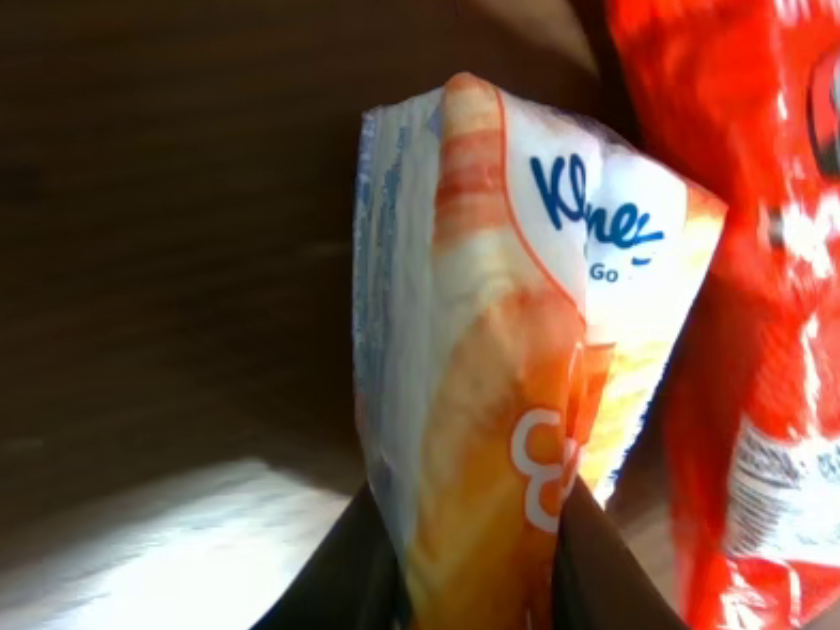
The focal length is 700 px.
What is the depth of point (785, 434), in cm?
11.7
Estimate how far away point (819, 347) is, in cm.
11.4
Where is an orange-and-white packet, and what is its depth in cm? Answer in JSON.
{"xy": [535, 240], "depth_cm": 7.1}
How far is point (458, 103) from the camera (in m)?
0.071
